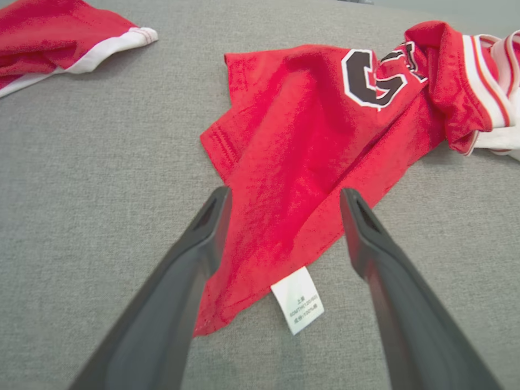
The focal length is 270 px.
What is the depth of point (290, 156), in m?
0.195
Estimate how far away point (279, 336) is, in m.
0.174
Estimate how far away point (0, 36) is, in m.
0.206
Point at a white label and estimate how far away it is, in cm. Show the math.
Position in the image: (297, 300)
Edges: (287, 276), (309, 323)
Apparent span = √((309 − 287)² + (323 − 276)²) = 52 px
Real span ≈ 3.1 cm
Depth = focal length × real span / apparent span = 270 × 3.1 / 52 = 16.1 cm
